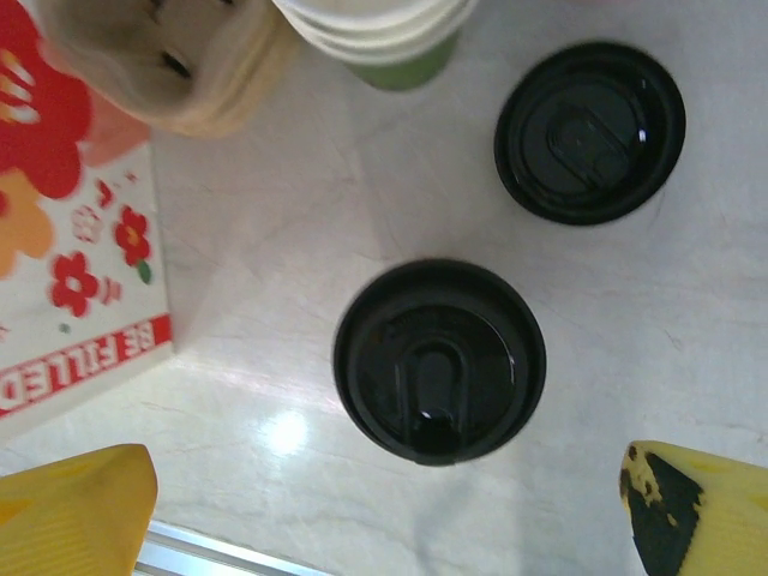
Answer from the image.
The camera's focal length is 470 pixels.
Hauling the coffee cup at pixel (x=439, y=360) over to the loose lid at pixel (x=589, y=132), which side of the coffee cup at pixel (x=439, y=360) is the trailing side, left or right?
Left
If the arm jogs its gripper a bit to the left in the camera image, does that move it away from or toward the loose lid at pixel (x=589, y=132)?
Away from
